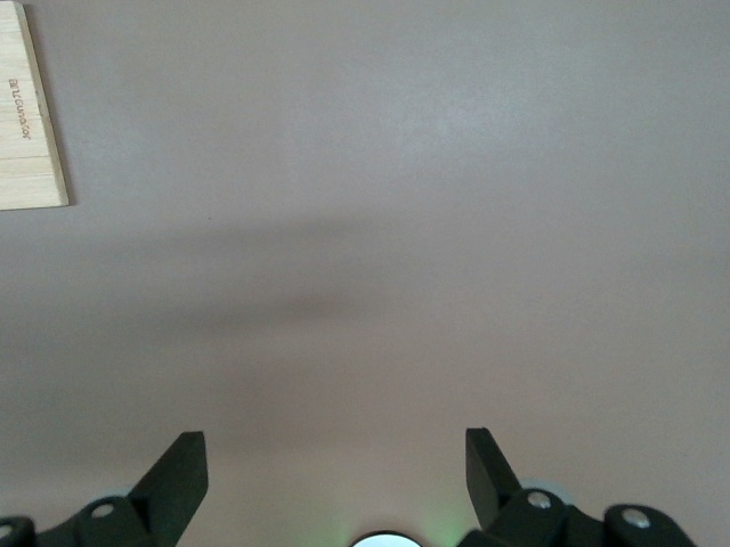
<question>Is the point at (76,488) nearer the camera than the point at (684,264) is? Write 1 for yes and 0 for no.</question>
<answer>0</answer>
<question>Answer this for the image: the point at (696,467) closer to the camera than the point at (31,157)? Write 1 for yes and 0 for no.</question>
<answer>0</answer>
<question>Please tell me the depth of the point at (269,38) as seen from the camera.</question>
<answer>~52.7 cm.</answer>
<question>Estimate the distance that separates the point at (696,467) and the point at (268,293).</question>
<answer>~68.2 cm.</answer>
